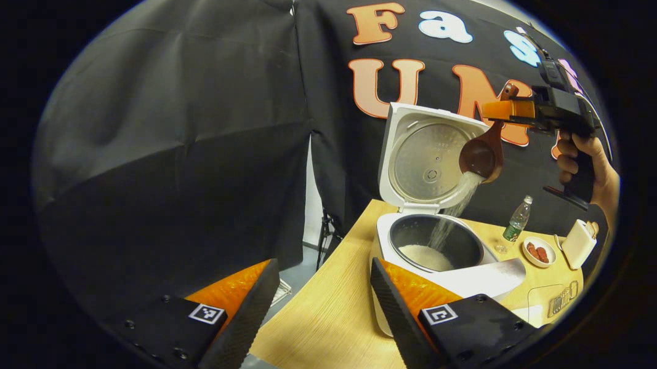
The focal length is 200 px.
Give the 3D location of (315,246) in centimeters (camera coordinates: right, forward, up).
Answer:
(-9.3, 137.8, -52.2)

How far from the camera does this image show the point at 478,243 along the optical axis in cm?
29.2

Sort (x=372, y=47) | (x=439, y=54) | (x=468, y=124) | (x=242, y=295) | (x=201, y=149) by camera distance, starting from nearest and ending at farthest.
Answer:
1. (x=242, y=295)
2. (x=468, y=124)
3. (x=201, y=149)
4. (x=439, y=54)
5. (x=372, y=47)

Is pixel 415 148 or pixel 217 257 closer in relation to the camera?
pixel 415 148

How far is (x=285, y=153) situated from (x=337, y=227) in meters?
0.640

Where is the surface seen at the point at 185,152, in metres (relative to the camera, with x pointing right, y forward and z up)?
(-0.355, 0.390, 0.092)

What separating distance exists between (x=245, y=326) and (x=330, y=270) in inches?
15.22

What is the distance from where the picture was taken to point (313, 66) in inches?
31.94

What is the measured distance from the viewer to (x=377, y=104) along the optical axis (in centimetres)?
77.6

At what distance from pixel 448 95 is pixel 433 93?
62mm

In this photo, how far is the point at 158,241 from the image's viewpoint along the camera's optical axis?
367 mm

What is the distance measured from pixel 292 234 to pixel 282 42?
3.850ft

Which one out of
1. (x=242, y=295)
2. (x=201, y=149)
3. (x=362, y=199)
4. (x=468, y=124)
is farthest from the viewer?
(x=362, y=199)

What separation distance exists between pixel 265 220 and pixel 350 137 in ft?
1.982

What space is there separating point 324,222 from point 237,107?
0.922 metres

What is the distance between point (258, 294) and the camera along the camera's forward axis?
9.5 centimetres

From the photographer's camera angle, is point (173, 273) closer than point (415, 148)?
No

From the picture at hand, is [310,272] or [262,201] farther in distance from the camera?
[310,272]

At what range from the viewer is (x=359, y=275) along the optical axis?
0.408 metres

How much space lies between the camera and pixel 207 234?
1.737 ft

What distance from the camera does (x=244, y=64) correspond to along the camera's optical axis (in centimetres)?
49.1

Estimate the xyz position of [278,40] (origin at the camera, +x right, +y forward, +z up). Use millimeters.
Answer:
(-212, 615, 710)

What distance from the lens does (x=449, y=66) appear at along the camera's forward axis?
52.0 centimetres
